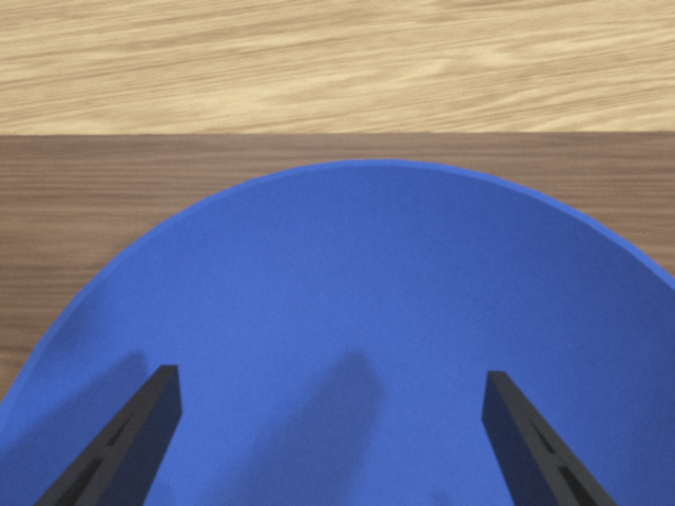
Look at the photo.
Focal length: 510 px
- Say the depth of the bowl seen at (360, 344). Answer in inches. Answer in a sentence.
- The camera sees the bowl seen at (360, 344) at a depth of 6.8 in.
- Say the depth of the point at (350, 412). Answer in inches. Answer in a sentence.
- The camera sees the point at (350, 412) at a depth of 6.2 in.
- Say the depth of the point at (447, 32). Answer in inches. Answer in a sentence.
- The camera sees the point at (447, 32) at a depth of 11.7 in.
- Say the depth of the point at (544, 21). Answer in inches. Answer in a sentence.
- The camera sees the point at (544, 21) at a depth of 11.9 in.
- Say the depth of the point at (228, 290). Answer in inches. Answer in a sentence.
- The camera sees the point at (228, 290) at a depth of 6.6 in.
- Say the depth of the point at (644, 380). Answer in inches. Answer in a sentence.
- The camera sees the point at (644, 380) at a depth of 5.4 in.
